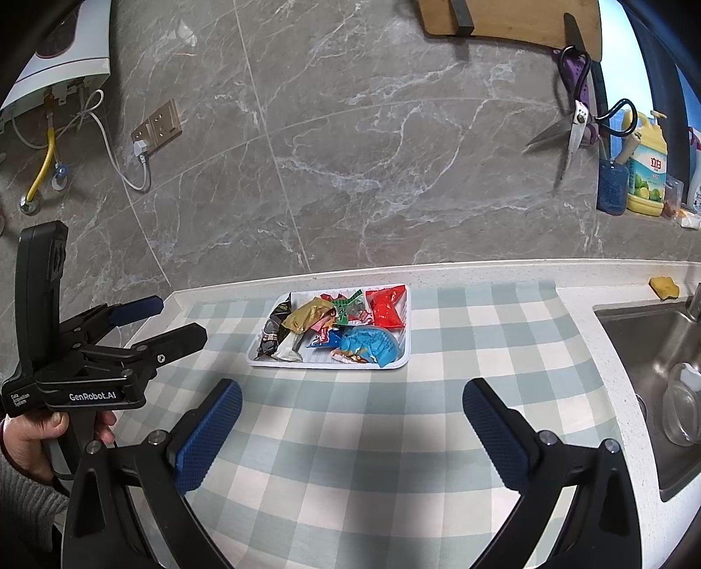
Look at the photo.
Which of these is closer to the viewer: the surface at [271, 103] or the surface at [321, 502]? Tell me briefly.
Closer: the surface at [321, 502]
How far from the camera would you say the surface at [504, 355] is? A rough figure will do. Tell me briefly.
Approximately 34cm.
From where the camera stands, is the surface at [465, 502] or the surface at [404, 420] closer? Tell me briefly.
Looks like the surface at [465, 502].
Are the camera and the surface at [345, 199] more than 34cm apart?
Yes.
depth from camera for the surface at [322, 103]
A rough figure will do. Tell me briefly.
Maybe 34cm.
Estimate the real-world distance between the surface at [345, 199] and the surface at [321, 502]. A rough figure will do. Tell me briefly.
Around 45cm, point to point.
